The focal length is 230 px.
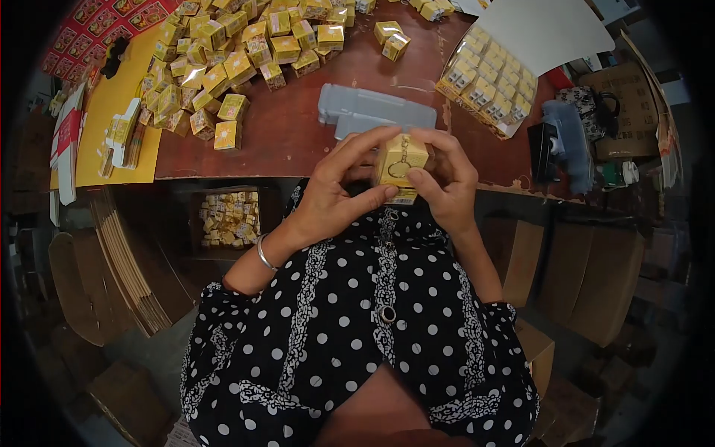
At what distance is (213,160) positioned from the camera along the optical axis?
1.269 feet

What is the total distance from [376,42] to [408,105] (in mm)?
193

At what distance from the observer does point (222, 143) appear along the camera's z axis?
14.06 inches

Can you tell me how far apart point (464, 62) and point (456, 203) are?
0.315 metres

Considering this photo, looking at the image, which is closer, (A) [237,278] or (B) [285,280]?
(B) [285,280]

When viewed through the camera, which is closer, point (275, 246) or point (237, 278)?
point (275, 246)

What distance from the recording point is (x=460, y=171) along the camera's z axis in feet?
0.735

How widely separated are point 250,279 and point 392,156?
0.859 ft

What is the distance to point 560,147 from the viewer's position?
38.2 cm

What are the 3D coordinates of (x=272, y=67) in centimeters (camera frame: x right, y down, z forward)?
(-15.3, -27.1, 33.8)

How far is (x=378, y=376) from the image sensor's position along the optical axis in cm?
16.2

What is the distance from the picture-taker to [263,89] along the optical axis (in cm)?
39.0

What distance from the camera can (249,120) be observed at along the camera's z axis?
387mm

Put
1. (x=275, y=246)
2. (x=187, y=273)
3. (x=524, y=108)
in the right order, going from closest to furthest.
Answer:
(x=275, y=246) → (x=524, y=108) → (x=187, y=273)

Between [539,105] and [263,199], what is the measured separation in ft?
3.043

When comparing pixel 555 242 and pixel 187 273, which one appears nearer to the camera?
pixel 187 273

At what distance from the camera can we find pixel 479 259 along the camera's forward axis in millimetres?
303

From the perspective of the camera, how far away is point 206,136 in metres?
0.367

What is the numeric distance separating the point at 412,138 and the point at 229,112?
337mm

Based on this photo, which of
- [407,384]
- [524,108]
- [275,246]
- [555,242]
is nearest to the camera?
[407,384]

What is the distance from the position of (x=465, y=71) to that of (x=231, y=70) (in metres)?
0.424

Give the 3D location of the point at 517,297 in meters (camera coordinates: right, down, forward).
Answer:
(0.772, 0.394, 0.854)

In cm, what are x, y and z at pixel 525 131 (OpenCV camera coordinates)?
(43.1, -21.4, 44.1)
